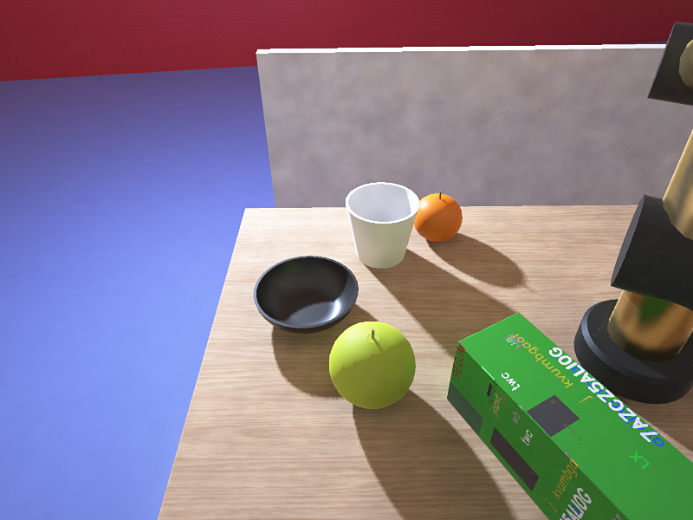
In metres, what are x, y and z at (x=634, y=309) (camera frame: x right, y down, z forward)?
(0.248, 0.043, 0.439)

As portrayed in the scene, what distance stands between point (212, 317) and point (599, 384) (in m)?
1.440

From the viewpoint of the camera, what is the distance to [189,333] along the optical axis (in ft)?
5.323

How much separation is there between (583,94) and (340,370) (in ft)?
2.415

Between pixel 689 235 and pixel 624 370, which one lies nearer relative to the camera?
pixel 689 235

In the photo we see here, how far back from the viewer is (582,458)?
33.7cm

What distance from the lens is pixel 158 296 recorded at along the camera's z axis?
1.753 metres

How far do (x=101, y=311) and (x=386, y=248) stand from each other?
56.17 inches

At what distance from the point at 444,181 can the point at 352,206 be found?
459 mm

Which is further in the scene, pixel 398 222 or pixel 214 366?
pixel 398 222

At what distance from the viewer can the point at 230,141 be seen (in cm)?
263.3

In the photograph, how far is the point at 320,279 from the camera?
0.581 m

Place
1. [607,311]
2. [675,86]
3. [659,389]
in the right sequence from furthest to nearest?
[675,86]
[607,311]
[659,389]

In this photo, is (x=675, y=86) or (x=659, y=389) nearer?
(x=659, y=389)

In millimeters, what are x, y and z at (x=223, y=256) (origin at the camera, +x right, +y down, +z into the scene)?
(-464, -11, 1914)

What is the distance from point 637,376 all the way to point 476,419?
5.81 inches

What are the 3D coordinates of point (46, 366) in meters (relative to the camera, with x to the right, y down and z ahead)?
(-0.901, 0.319, 1.530)

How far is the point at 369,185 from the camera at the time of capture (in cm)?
61.2

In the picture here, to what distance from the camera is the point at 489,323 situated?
0.538 m

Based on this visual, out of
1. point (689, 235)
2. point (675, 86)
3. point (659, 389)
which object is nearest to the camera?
point (689, 235)

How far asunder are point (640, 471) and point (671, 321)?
0.484ft

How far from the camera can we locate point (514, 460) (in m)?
0.400

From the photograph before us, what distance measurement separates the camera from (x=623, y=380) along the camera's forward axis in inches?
17.79
